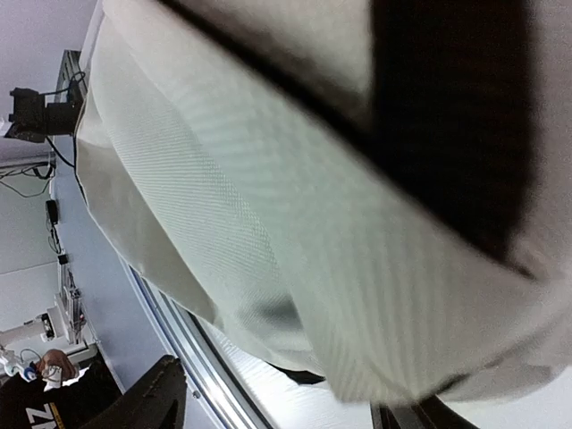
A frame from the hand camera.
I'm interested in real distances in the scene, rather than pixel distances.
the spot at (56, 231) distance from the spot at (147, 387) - 961 mm
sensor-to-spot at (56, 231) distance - 783 mm
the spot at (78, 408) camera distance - 760 mm
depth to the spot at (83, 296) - 674 mm
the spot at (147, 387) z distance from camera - 76 mm
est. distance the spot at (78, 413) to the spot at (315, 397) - 1036 mm
